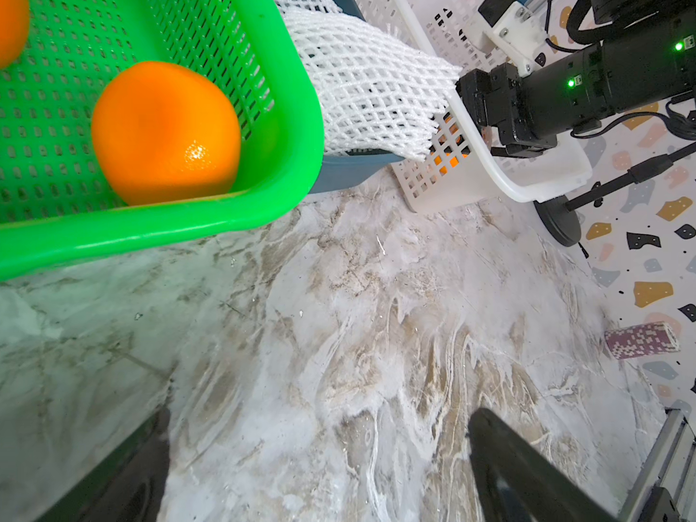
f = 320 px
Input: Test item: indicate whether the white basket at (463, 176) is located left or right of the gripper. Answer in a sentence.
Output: Relative to the gripper, the white basket at (463, 176) is on the right.
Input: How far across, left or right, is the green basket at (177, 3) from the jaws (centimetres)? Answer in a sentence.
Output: Lining my fingers up with the green basket at (177, 3) takes a sideways move of 9.2 cm left.
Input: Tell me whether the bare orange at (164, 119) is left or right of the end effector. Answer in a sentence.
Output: Relative to the gripper, the bare orange at (164, 119) is on the left.
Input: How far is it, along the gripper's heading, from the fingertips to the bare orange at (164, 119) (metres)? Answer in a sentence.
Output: The approach-axis offset between the TCP and the bare orange at (164, 119) is 0.094 m.
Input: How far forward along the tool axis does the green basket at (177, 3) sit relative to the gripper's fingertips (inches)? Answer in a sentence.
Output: Projected onto the approach axis, the distance from the fingertips to the green basket at (177, 3) comes to 7.7 in.
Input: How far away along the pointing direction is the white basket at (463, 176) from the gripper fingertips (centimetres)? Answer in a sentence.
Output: The along-axis distance from the fingertips to the white basket at (463, 176) works out to 19.9 cm.
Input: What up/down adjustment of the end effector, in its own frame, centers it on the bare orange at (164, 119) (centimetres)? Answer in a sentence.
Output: For the arm to point straight at the bare orange at (164, 119), its up/down shift in the gripper's own frame is 6.9 cm up.
